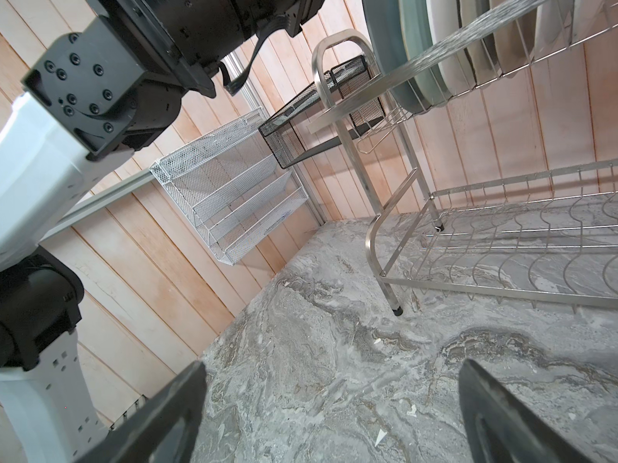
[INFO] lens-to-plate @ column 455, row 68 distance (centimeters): 24.4
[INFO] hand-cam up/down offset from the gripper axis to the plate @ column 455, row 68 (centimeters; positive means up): 10.5
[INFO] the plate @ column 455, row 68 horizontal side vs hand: right
